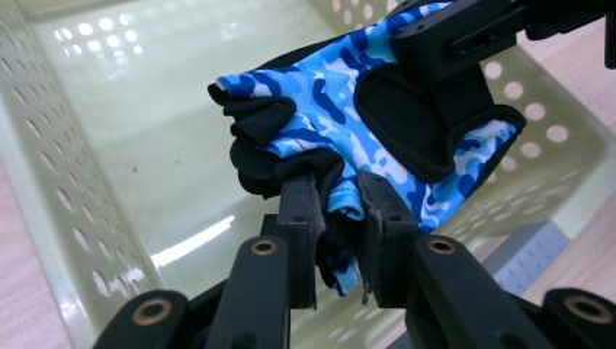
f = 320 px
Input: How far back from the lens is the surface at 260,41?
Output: The estimated depth of the surface at 260,41 from the camera is 0.230 m.
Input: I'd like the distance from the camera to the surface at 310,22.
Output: The distance from the camera to the surface at 310,22 is 0.247 m.
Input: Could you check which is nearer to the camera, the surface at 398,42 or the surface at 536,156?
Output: Looking at the surface at 398,42 and the surface at 536,156, the camera sits closer to the surface at 398,42.
